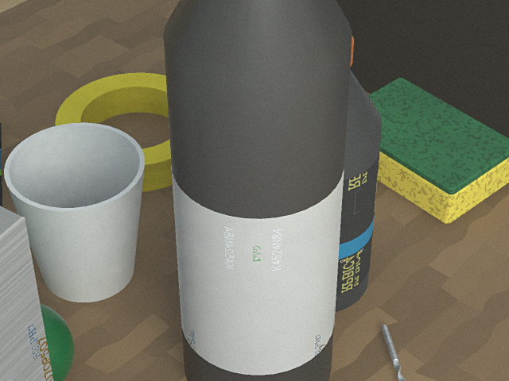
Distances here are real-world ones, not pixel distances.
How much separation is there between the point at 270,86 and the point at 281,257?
0.105 m

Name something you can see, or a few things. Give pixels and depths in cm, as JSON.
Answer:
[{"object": "sponge", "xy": [437, 152], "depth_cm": 79.2}]

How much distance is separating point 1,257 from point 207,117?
0.364ft

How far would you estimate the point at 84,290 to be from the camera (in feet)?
2.366

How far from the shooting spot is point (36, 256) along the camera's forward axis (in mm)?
716

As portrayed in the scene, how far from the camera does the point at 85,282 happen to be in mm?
715

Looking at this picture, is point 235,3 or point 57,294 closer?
point 235,3

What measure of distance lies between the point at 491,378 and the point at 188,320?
18.6 cm

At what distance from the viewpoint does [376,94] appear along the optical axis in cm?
84.4

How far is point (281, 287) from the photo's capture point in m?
0.592

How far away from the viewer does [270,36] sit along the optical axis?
19.82 inches

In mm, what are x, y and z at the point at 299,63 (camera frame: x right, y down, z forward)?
(20, -56, 510)

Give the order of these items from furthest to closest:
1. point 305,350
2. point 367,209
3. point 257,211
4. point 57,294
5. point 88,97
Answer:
point 88,97, point 57,294, point 367,209, point 305,350, point 257,211

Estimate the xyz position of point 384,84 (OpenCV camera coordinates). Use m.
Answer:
(0.140, -0.114, 1.248)

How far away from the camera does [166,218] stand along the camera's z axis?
0.790 m

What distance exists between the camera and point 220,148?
53.5cm

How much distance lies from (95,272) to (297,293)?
0.534 feet

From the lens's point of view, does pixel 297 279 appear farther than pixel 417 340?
No
